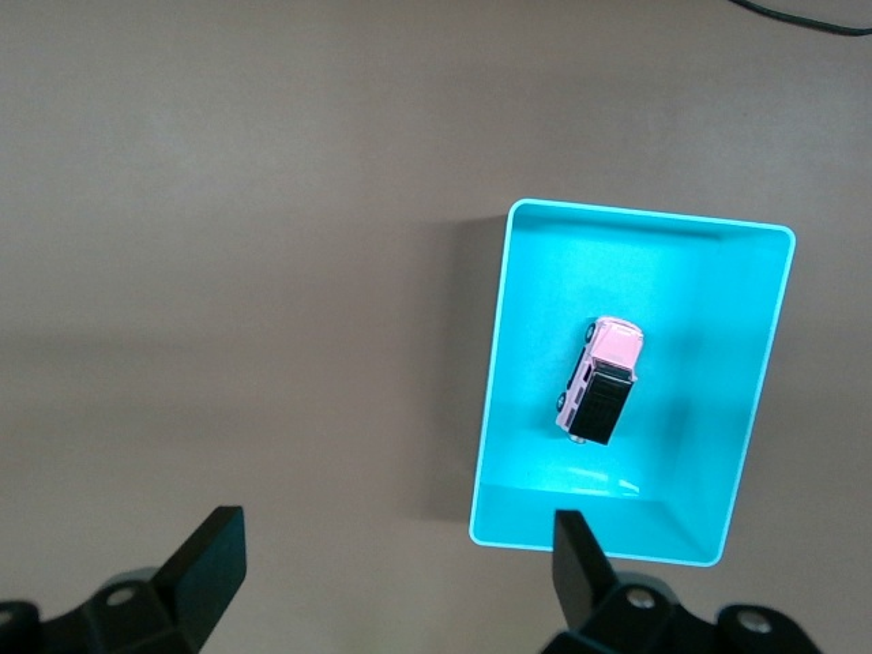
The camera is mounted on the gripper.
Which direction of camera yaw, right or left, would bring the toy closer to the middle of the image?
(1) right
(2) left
1
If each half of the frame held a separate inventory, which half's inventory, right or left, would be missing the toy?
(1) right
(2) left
2
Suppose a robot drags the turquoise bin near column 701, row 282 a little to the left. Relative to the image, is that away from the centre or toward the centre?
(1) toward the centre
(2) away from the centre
1
